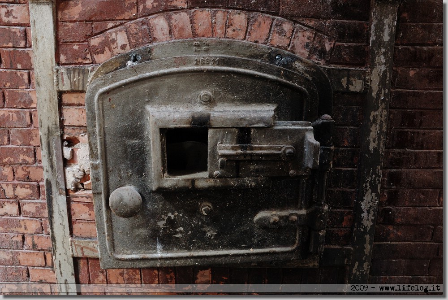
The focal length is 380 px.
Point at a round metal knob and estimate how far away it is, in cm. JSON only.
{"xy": [125, 202], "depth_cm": 112.7}
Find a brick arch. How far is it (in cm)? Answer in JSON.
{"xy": [210, 28], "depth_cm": 118.3}
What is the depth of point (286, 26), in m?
1.20
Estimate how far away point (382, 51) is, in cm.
121.9
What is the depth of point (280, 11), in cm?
119.1
